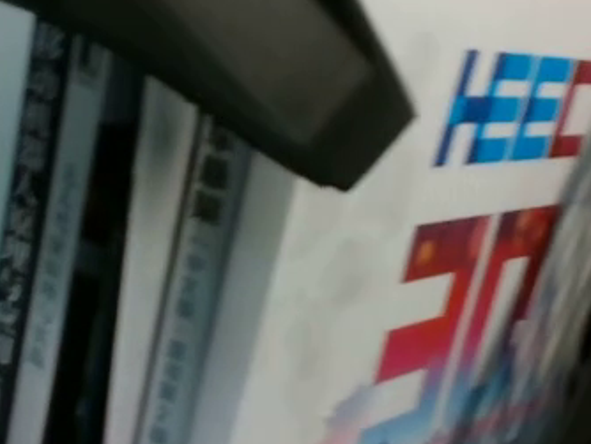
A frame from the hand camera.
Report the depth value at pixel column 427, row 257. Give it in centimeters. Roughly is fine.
That's 30 centimeters.

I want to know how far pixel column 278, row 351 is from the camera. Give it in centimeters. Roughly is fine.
Somewhere near 26 centimeters.

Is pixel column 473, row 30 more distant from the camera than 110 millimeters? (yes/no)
yes

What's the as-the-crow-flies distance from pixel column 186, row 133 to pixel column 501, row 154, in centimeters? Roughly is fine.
Best guess: 10 centimeters.

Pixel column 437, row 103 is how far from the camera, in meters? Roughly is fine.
Close to 0.27 meters.

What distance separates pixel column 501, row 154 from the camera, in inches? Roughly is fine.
Estimated at 12 inches.

